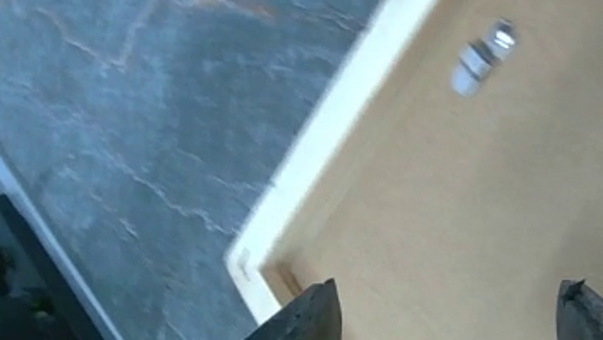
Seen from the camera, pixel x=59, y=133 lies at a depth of 40.3 centimeters.
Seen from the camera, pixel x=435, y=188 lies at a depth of 20.5 centimeters.
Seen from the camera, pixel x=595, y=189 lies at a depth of 17.0 centimeters.
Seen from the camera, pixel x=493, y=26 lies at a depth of 19.0 centimeters.
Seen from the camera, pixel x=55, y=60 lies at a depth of 40.3 centimeters.
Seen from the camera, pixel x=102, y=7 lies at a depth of 36.6 centimeters.
